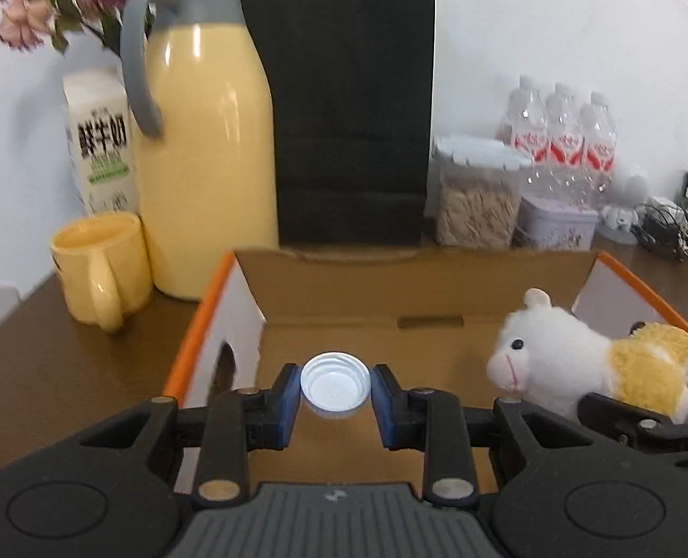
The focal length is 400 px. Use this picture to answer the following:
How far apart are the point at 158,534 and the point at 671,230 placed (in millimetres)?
747

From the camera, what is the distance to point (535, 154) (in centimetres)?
49.1

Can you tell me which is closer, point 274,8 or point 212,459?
point 212,459

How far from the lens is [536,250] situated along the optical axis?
313 mm

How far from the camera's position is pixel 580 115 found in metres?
0.492

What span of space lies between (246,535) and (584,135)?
0.631 m

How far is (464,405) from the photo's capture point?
25.3cm

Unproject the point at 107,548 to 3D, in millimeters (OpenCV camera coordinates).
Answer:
(-33, 39, 40)

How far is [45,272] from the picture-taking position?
642 mm

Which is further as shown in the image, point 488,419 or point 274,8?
point 274,8

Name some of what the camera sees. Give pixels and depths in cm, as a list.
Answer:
- grey handle (139, 71): 23.4 cm
- yellow mug (100, 267): 27.6 cm
- white milk carton (100, 144): 36.8 cm

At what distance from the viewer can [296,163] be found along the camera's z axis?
45.0 cm

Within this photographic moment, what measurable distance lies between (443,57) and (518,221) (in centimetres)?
25.0

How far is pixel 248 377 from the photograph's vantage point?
10.19 inches

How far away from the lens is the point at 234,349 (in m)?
0.245

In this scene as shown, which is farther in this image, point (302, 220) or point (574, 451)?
point (302, 220)

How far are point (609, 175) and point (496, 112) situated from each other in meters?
0.203

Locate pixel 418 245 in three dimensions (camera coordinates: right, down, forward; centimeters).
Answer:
(9.1, -4.1, 48.5)
